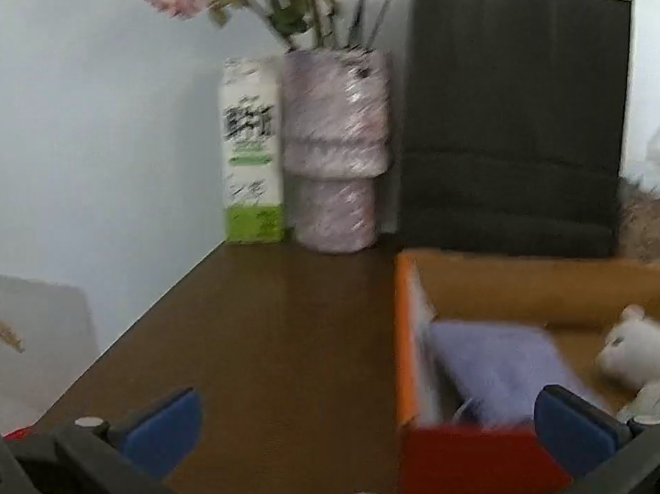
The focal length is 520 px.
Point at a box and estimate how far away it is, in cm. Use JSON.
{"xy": [251, 82], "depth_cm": 59.6}
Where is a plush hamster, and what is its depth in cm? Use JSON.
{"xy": [644, 350], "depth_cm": 34.3}
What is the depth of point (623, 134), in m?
0.522
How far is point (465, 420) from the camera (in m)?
0.304
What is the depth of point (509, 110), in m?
0.549
